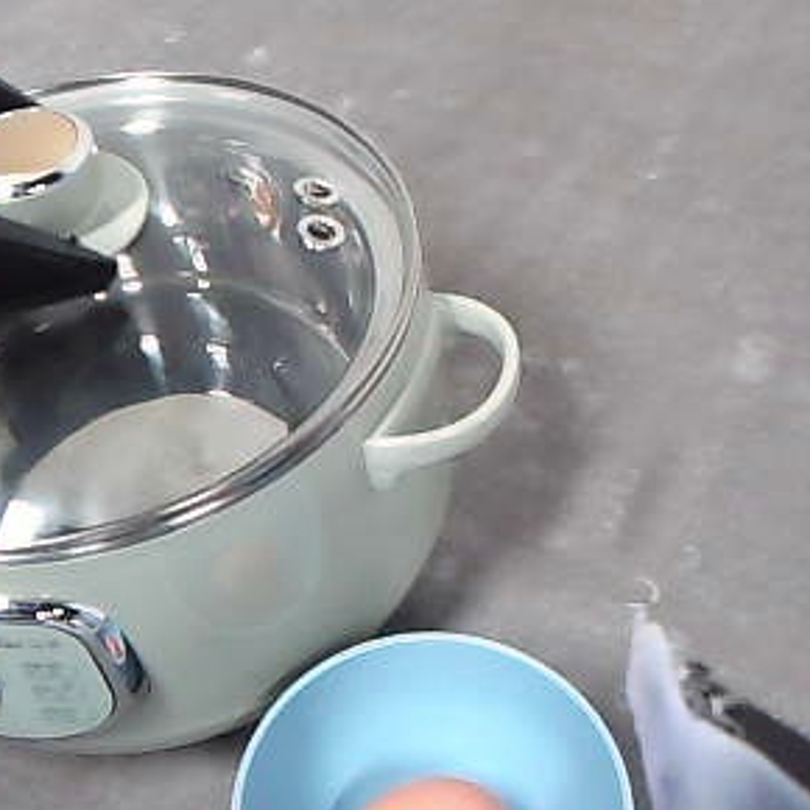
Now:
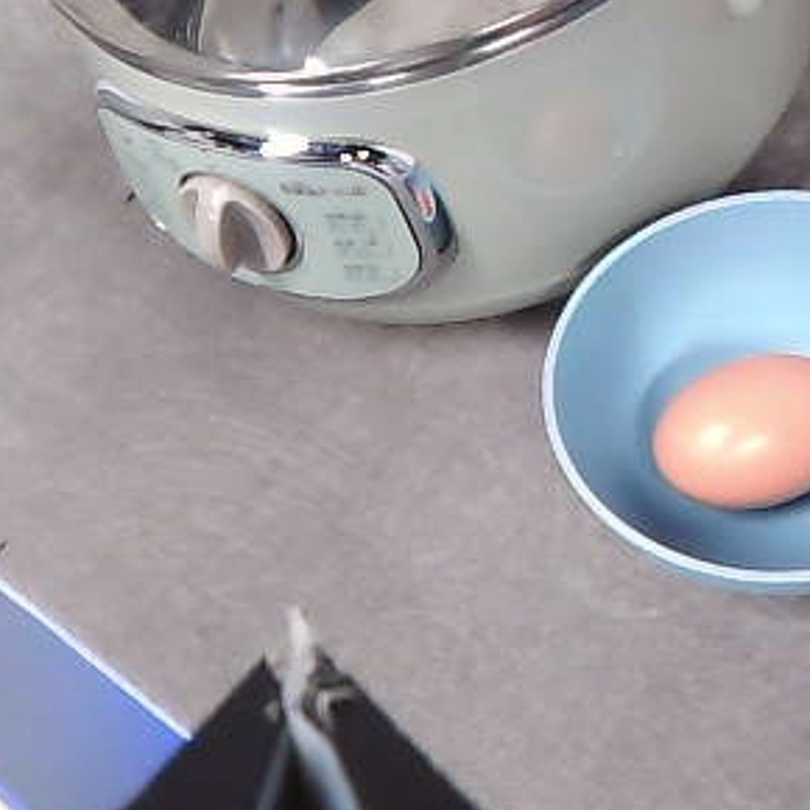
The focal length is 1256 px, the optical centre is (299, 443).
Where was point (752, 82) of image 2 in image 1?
[398, 537]
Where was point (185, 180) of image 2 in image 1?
out of view
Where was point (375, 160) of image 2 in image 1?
[69, 617]
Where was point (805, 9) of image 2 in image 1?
[436, 479]
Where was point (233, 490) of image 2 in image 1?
out of view
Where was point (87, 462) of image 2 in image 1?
out of view
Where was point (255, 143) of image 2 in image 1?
out of view
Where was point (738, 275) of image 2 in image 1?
[401, 704]
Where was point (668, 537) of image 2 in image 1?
out of view
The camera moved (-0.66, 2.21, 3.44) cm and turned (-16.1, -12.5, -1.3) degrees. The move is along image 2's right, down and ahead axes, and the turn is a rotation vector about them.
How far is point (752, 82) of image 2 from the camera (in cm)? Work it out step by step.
Same point in image 1: (398, 537)
Lens distortion: small
Without the rotation = (398, 537) rotated by (16.1, 12.5, 1.3) degrees = (692, 181)
Shift in y = 181 - 82 = 99 px
Pixels from centre = 181 - 443 = -262 px
Depth = (focal length * move down - pixels from centre * move ahead) / shift = (1256 * 2.21 - (-262) * 3.44) / 99 = (2775.76 - (-901.28)) / 99 = 3677.04 / 99 = 37.1 cm
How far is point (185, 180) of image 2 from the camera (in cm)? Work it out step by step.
Same point in image 1: out of view, so can't triangulate
Depth ≈ 38.0 cm
